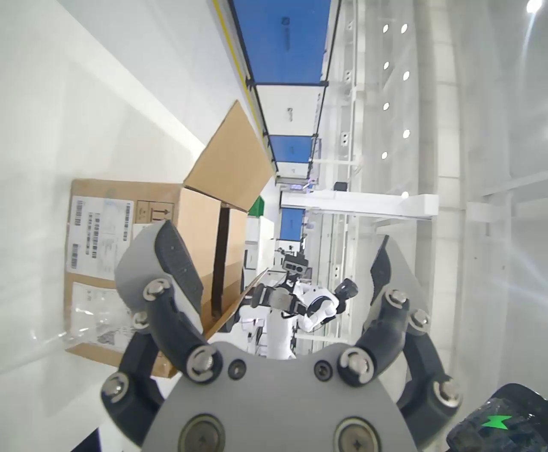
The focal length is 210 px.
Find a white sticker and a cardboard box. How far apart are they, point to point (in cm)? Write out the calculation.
White sticker: at (99, 228), depth ≈ 24.8 cm
Cardboard box: at (208, 209), depth ≈ 30.7 cm
Difference in the image plane ≈ 12.3 cm
Depth difference = 30.7 - 24.8 = 5.9 cm
Distance = √(difference in the image plane² + depth difference²) = √(12.3² + 5.9²) = 13.6 cm
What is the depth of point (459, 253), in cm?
389.9
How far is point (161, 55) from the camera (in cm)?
118.2
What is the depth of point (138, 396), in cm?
6.1
